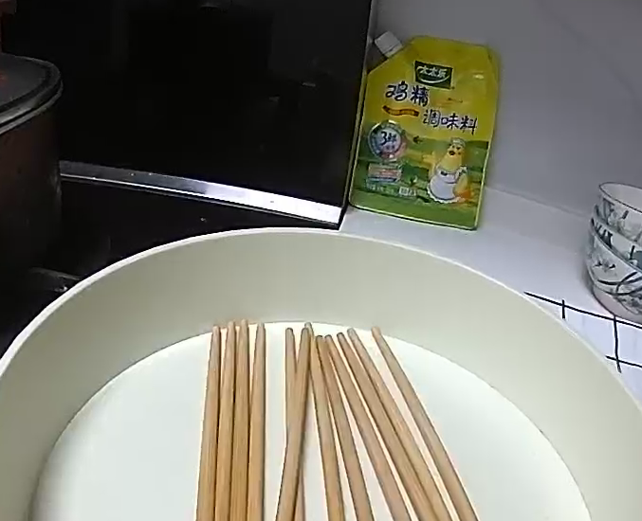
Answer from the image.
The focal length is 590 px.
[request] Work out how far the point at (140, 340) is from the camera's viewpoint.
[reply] It's roughly 0.290 metres from the lens.
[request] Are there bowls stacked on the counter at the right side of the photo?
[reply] Yes, a few patterned bowls are stacked there.
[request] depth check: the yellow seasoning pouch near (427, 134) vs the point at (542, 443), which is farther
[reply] The yellow seasoning pouch near (427, 134) lies farther out.
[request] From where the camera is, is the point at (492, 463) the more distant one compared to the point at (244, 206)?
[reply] No.
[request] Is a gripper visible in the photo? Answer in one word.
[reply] No
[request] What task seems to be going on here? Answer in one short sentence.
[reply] Wooden chopsticks seem to be getting washed or boiled in a pan.
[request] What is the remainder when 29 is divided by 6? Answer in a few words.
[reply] The remainder is 5.
